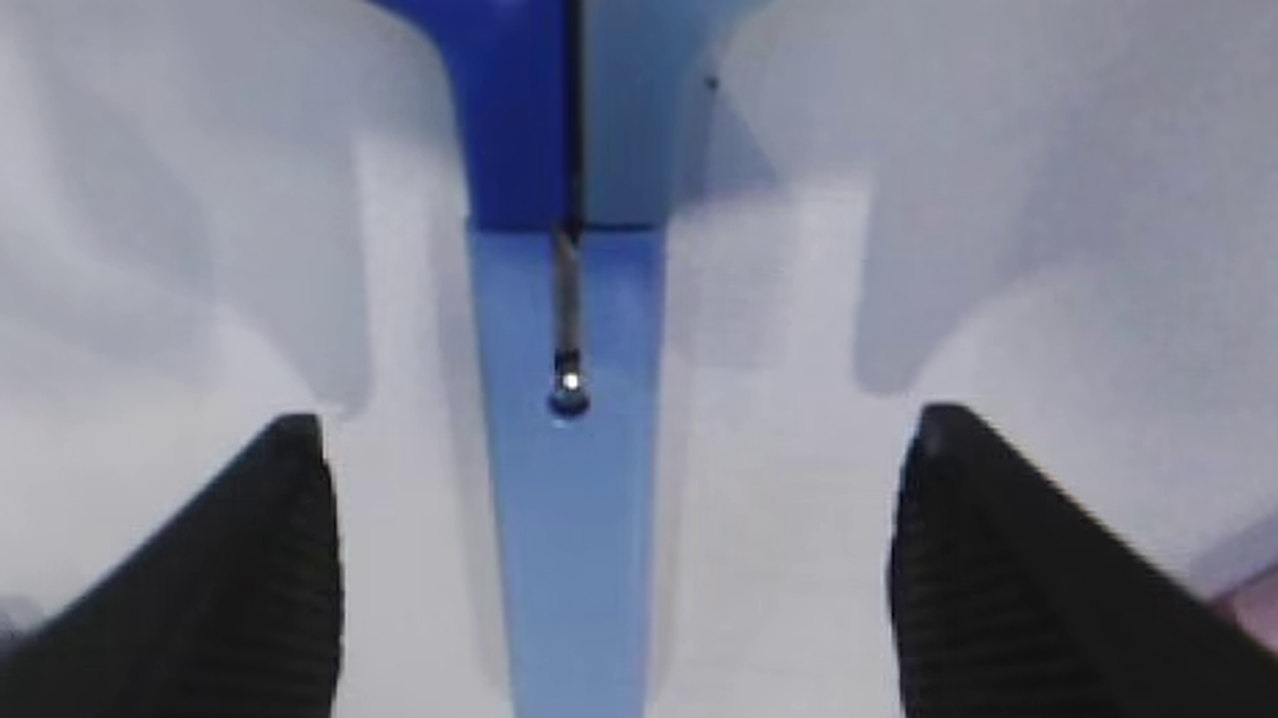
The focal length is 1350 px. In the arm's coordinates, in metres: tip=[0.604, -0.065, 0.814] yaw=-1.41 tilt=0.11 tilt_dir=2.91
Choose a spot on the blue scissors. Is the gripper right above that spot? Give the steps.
Blue scissors: pixel (575, 244)
Going straight down, the gripper lands at: (610, 382)
Gap right in the image ≈ -0.004 m
Gap up in the image ≈ 0.016 m
Image right, in the arm's axes = (cos(yaw), sin(yaw)) = (cos(-1.41), sin(-1.41)) = (0.160, -0.987)
Image up, in the arm's axes = (-sin(yaw), cos(yaw)) = (0.987, 0.160)
Move = gap right * image right + gap up * image up = -0.004 * (0.160, -0.987) + 0.016 * (0.987, 0.160) = (0.015, 0.007) m
Goal = tip + move = (0.604, -0.065) + (0.015, 0.007) = (0.619, -0.058) m
Length of the move = sqrt(0.015^2 + 0.007^2) = 0.017 m
Lined up (within 0.02 m)? 0.017 < 0.02, so yes
